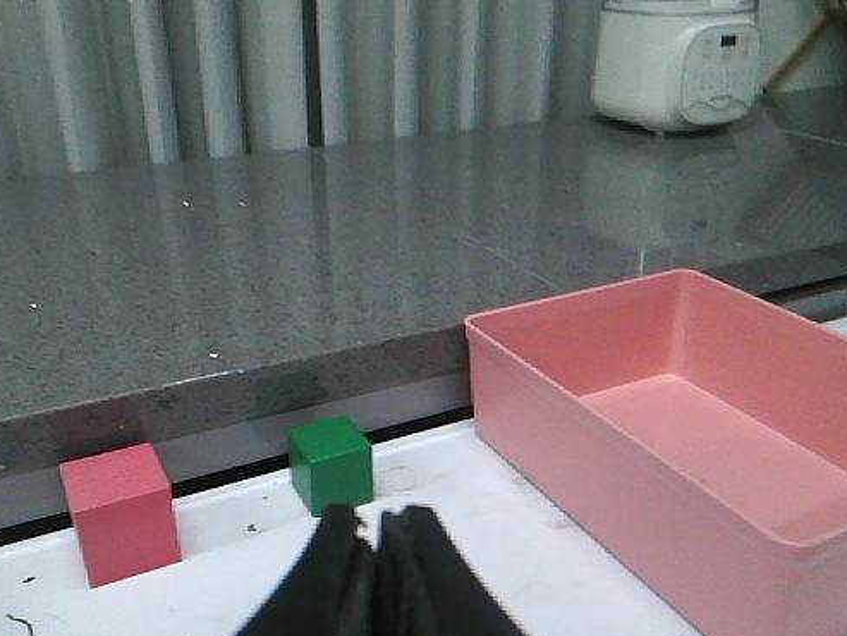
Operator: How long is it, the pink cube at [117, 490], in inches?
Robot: 3.2
